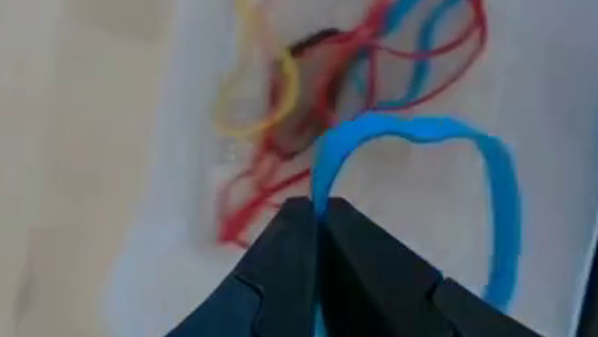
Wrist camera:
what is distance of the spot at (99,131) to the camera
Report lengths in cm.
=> around 25.3 cm
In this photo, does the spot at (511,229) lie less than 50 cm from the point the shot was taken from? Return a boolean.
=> true
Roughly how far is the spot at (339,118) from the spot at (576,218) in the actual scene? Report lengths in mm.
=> around 105 mm
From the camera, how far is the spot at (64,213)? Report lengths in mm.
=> around 259 mm
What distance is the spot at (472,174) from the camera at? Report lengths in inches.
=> around 10.1 in
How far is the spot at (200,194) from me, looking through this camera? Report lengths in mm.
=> around 258 mm
